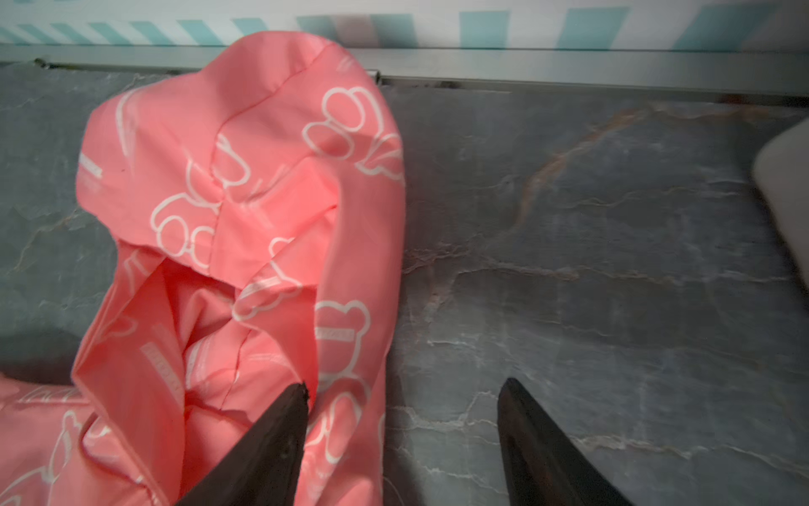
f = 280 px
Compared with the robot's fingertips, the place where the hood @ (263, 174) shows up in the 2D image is higher.
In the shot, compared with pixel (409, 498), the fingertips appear higher.
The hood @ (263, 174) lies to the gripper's left.
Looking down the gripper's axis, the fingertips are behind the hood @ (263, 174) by 64mm.
